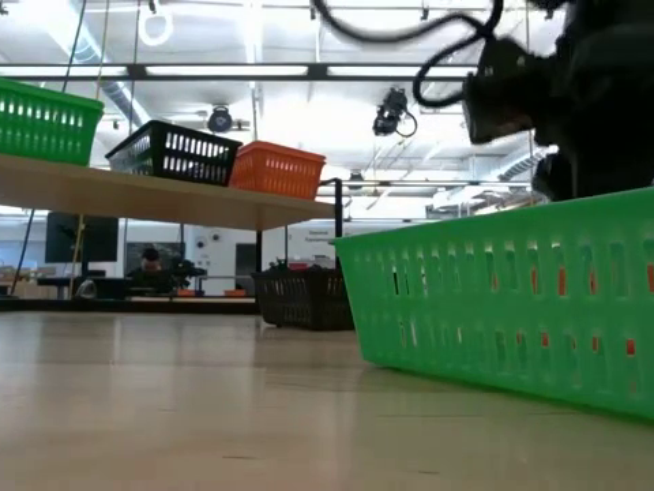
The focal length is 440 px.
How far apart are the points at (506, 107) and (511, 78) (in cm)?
2.1
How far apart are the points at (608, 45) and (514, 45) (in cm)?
7.5
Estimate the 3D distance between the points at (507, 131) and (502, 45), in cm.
6.5
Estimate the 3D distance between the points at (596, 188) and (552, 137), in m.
0.038
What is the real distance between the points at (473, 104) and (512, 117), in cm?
3.0
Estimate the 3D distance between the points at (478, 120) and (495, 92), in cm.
2.0
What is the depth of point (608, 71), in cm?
20.5
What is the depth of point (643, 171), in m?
0.233
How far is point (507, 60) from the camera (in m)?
0.275
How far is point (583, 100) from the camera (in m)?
0.268
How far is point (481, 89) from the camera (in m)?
0.286
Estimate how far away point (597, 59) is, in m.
0.208
